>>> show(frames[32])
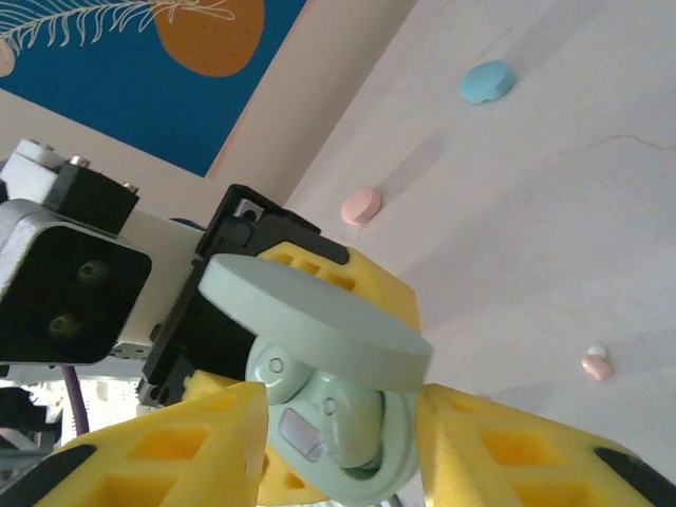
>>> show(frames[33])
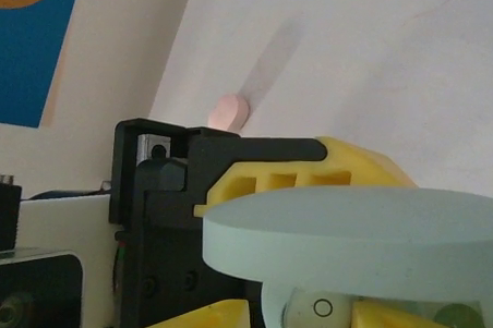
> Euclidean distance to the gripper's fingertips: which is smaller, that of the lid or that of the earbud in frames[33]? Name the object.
earbud
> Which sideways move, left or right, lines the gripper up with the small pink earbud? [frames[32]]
right
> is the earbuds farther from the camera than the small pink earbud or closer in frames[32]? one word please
closer
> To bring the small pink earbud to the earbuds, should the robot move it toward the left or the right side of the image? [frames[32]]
left
